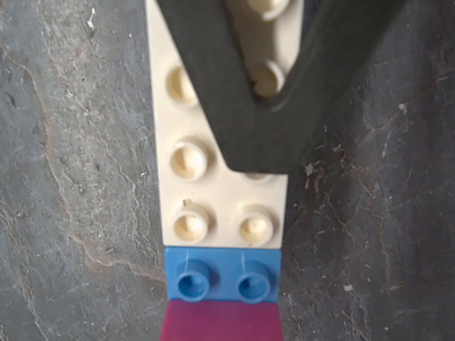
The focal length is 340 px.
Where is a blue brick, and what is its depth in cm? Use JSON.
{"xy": [208, 274], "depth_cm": 9.2}
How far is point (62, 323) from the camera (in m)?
0.190
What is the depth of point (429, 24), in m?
0.144
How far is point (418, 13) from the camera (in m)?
0.143
